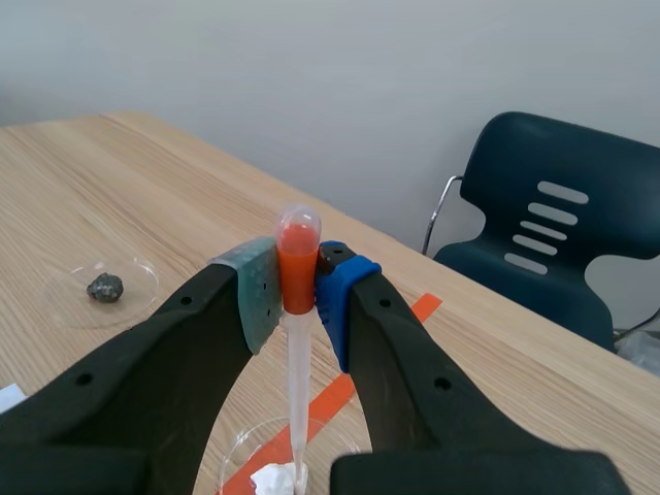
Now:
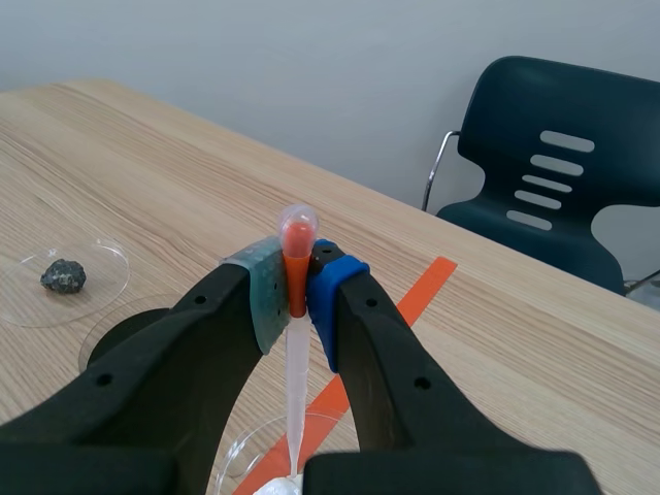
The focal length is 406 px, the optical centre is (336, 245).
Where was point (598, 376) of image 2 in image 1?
[554, 407]
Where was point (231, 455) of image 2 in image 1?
[235, 444]
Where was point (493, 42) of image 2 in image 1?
[497, 98]
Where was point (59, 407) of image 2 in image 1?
on the gripper
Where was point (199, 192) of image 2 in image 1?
[221, 222]
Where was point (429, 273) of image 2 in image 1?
[416, 307]
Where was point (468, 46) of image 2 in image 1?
[474, 101]
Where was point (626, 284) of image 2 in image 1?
[615, 331]
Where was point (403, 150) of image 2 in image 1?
[410, 190]
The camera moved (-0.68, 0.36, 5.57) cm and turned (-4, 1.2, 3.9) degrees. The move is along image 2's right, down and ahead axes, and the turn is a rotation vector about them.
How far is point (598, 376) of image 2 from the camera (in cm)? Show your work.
In image 1: (554, 407)
Lens distortion: small
With the camera's turn undone = (554, 407) rotated by (4, -1.2, -3.9) degrees = (547, 359)
Shift in x = 547 - 598 = -51 px
Pixels from centre = 547 - 336 = 211 px
Depth = (focal length * move right - pixels from centre * move ahead) / shift = (406 * (-0.68) - 211 * 5.57) / (-51) = (-276.08 - 1175.27) / (-51) = -1451.35 / (-51) = 28.5 cm
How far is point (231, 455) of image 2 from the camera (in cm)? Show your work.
In image 1: (235, 444)
Lens distortion: small
With the camera's turn undone = (235, 444) rotated by (4, -1.2, -3.9) degrees = (242, 417)
Shift in y = 417 - 455 = -38 px
Pixels from centre = 417 - 245 = 172 px
Depth = (focal length * move down - pixels from centre * move ahead) / shift = (406 * 0.36 - 172 * 5.57) / (-38) = (146.16 - 958.04) / (-38) = -811.88 / (-38) = 21.4 cm
